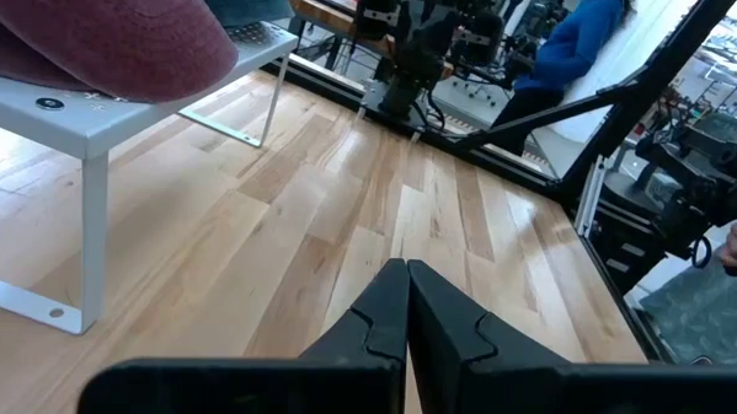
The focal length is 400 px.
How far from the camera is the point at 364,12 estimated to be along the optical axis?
53.5cm

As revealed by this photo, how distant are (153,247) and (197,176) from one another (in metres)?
0.113

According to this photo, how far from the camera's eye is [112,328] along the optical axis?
0.240 meters

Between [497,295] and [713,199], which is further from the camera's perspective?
[713,199]

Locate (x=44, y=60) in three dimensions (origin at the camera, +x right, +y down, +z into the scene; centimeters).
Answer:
(-14.2, -6.4, 17.5)

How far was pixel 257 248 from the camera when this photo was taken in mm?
348

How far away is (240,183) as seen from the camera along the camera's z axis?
41.7cm

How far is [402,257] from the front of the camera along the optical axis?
16.64 inches

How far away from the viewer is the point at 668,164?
0.766 metres

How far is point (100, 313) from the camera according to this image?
0.800ft

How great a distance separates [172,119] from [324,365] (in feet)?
1.649

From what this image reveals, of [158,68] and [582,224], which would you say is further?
[582,224]

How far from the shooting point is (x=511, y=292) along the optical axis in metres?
0.448

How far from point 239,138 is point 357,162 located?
163 mm

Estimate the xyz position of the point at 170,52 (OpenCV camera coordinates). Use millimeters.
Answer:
(-99, -78, 201)

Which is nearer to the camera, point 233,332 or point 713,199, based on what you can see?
point 233,332

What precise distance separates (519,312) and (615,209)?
19.96 inches
